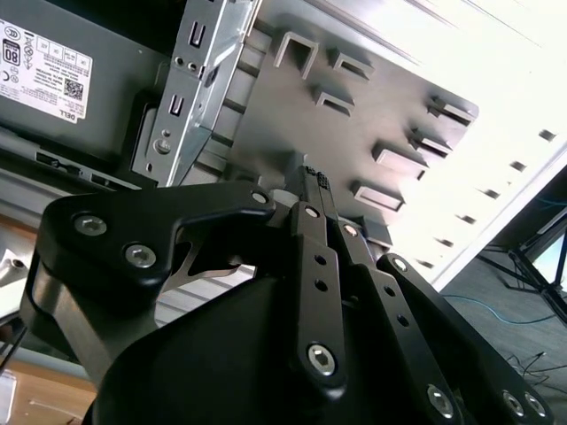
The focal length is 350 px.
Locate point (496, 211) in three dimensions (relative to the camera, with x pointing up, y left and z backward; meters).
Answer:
(-0.001, -0.255, -0.414)

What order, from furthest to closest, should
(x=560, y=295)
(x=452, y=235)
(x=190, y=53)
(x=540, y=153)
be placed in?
(x=560, y=295)
(x=452, y=235)
(x=540, y=153)
(x=190, y=53)

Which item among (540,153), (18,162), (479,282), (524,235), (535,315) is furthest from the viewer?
(535,315)

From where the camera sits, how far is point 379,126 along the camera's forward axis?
35.8 cm

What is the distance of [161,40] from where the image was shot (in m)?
0.19

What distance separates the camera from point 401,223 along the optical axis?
424 millimetres

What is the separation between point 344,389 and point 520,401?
0.160 ft

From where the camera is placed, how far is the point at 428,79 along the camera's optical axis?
336 mm

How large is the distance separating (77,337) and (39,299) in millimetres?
17

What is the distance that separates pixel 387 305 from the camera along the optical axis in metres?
0.09

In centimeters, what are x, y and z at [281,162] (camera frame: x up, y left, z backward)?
(5.3, 0.2, -38.4)

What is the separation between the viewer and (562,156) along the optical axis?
374mm

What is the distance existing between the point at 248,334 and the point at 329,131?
1.033 feet

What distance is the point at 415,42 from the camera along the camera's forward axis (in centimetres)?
32.1

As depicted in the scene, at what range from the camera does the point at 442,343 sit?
98 millimetres

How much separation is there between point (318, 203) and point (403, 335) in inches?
2.68

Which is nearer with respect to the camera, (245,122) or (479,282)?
(245,122)

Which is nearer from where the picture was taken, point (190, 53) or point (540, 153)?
point (190, 53)

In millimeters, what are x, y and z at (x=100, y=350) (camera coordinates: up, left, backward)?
(-27, 35, -66)

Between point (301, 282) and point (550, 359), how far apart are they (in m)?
2.35

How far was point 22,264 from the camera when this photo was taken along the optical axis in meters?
0.44

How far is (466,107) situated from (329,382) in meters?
0.36

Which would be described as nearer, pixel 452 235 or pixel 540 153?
pixel 540 153
